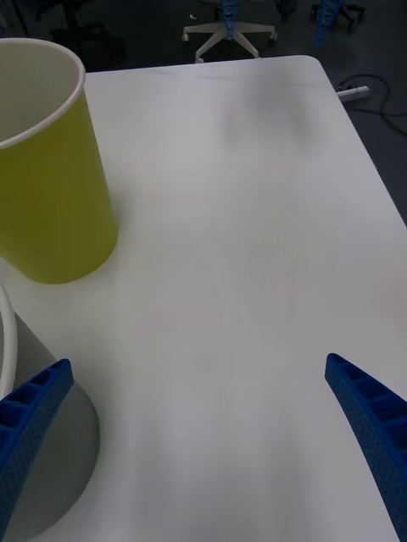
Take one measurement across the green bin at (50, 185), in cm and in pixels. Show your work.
True size ≈ 27.9 cm
Edge pixels: (58, 46), (58, 283)
Size in the image = 283 - 46 = 237 px
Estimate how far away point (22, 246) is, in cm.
37.4
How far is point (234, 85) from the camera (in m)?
0.714
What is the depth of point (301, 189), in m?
0.540
